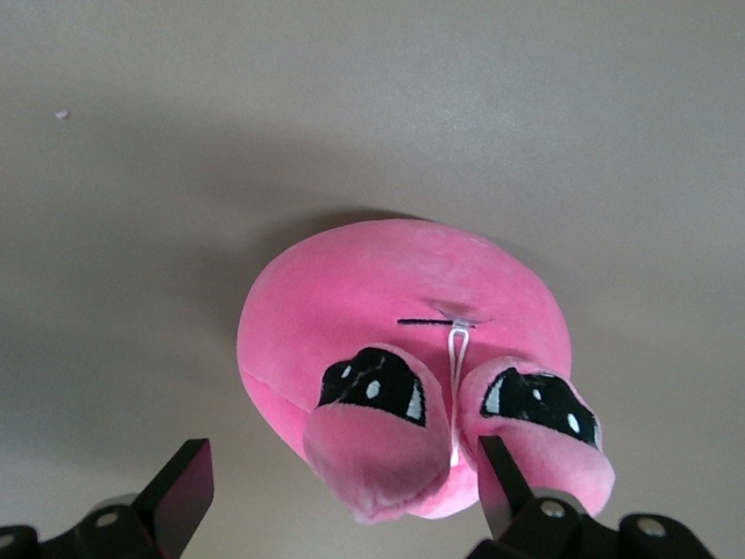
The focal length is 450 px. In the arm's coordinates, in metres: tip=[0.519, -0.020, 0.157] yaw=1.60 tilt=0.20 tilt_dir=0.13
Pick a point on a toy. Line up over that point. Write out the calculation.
Toy: at (399, 340)
Where the gripper would land: (345, 445)
Gap right in the image ≈ 0.022 m
Gap up in the image ≈ 0.028 m
Image right, in the arm's axes = (cos(yaw), sin(yaw)) = (cos(1.60), sin(1.60)) = (-0.029, 1.000)
Image up, in the arm's axes = (-sin(yaw), cos(yaw)) = (-1.000, -0.029)
Move = gap right * image right + gap up * image up = 0.022 * (-0.029, 1.000) + 0.028 * (-1.000, -0.029) = (-0.029, 0.021) m
Goal = tip + move = (0.519, -0.020) + (-0.029, 0.021) = (0.490, 0.001) m
Length of the move = sqrt((-0.029)^2 + 0.021^2) = 0.036 m
Lined up to begin with (within 0.02 m)? 0.036 >= 0.02, so no
